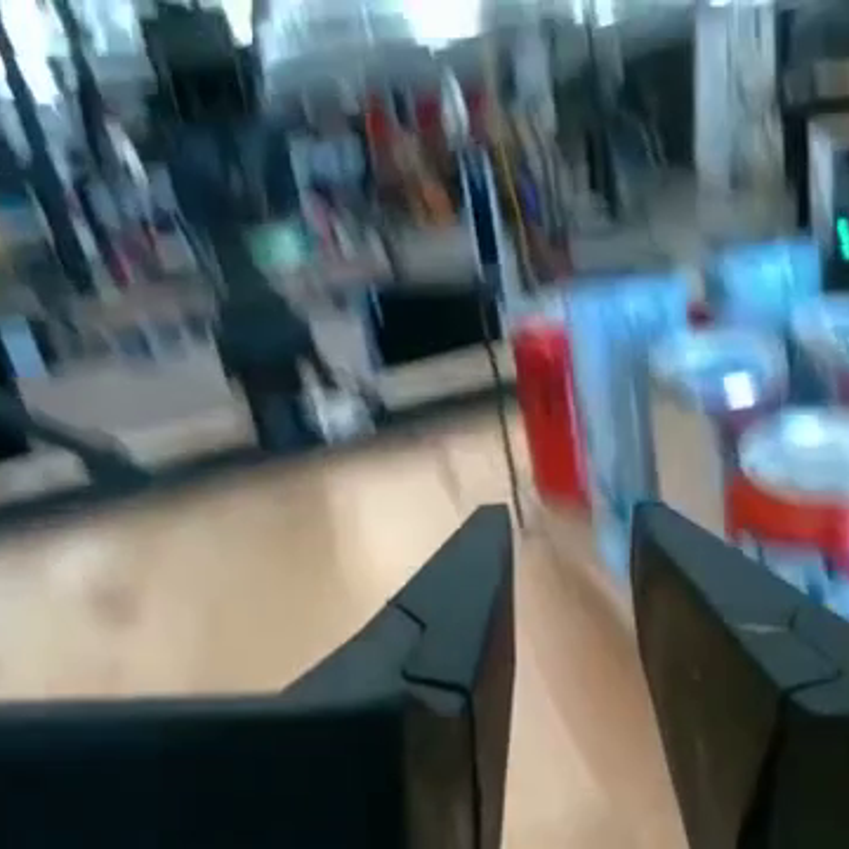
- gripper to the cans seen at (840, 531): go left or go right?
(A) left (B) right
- B
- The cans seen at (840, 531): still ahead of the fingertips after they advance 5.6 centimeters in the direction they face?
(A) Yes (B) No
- A
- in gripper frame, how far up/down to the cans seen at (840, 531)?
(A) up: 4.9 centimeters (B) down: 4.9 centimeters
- B
